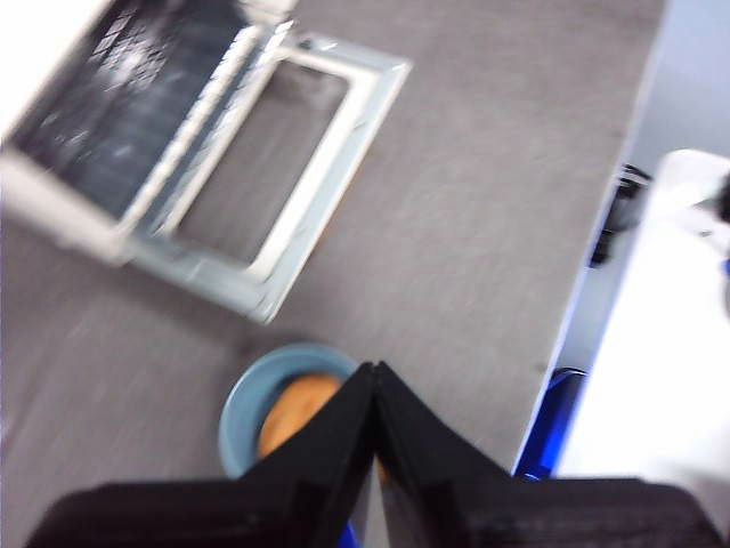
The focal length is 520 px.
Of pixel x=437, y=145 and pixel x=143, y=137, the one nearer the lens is pixel x=143, y=137.
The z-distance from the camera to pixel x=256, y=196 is 0.53 m.
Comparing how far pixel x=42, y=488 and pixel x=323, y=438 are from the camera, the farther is pixel x=42, y=488.
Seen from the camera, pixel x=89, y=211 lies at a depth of 0.42 m.
